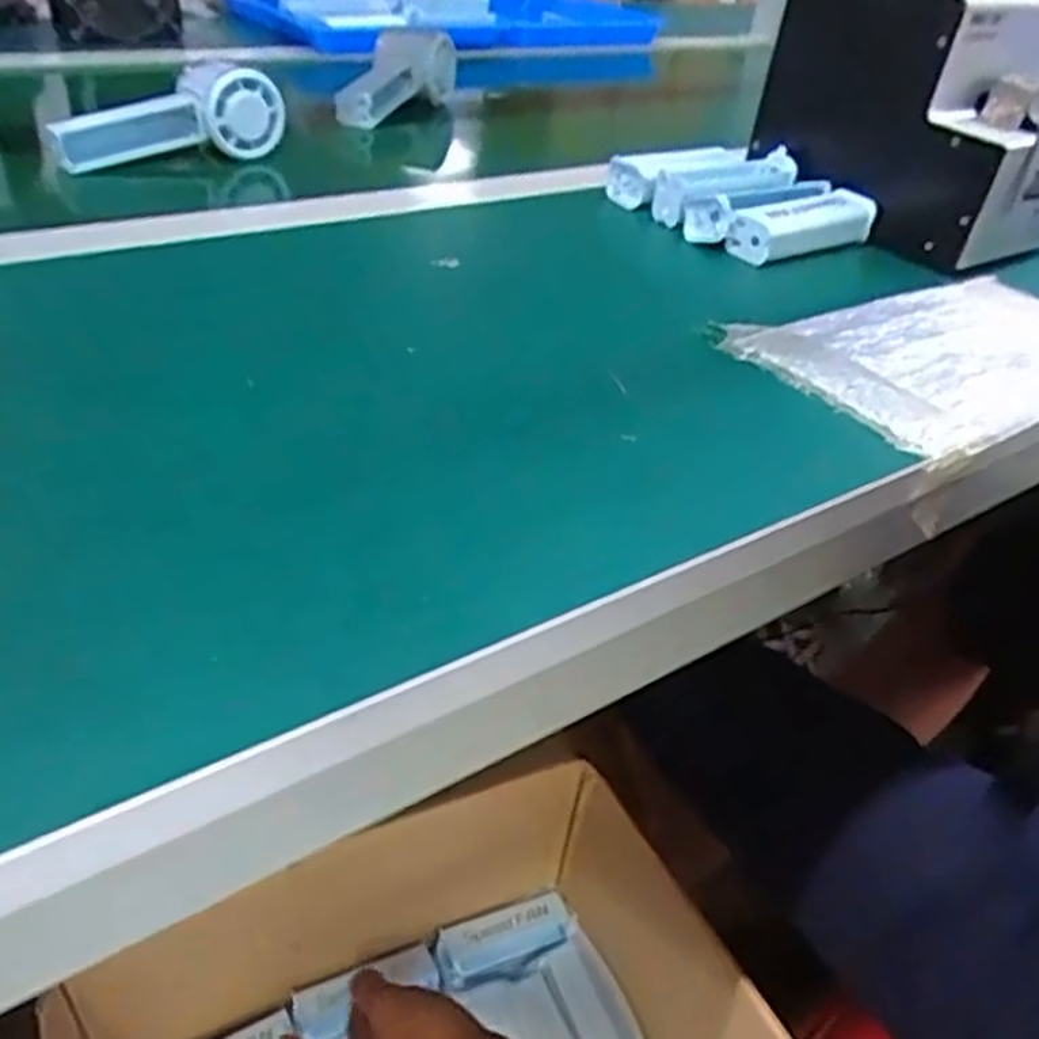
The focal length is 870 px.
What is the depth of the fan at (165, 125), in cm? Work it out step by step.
Edges: (45, 127), (285, 109)
True size ~ 16.6 cm
Size in pixels = sqrt((285 - 45)**2 + (127 - 109)**2) = 241 px
Depth = focal length * true size / size in pixels = 870 * 16.6 / 241 = 59.9 cm
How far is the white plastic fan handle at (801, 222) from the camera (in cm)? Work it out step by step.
Edges: (725, 243), (877, 210)
True size ~ 9.9 cm
Size in pixels = sqrt((877 - 725)**2 + (243 - 210)**2) = 156 px
Depth = focal length * true size / size in pixels = 870 * 9.9 / 156 = 55.2 cm
